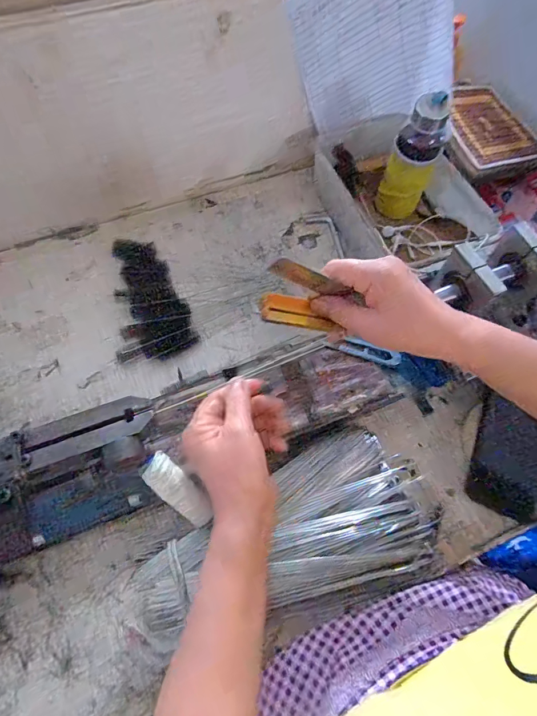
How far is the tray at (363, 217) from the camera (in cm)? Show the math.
Edge pixels: (319, 138), (498, 234)
Physical span ~ 29.6 cm
Span in the image = sqrt((498 - 319)**2 + (234 - 138)**2) = 203 px
Focal length ~ 400 px
Distance = focal length * physical span / span in the image = 400 * 29.6 / 203 = 58.3 cm
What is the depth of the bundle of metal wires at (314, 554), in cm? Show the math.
Edge pixels: (124, 620), (438, 505)
Physical span ~ 34.5 cm
Span in the image = sqrt((438 - 124)**2 + (620 - 505)**2) = 334 px
Distance = focal length * physical span / span in the image = 400 * 34.5 / 334 = 41.3 cm
